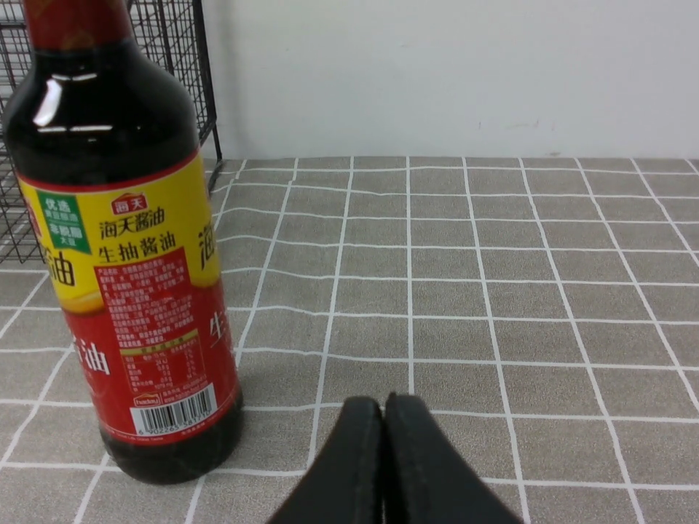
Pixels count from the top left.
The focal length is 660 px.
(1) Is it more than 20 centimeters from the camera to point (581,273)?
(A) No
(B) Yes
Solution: B
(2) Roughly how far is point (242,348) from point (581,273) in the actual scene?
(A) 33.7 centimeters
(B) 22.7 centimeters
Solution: B
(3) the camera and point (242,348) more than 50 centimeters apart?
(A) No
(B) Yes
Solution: A
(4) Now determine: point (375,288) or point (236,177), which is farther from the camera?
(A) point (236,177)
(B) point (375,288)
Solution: A
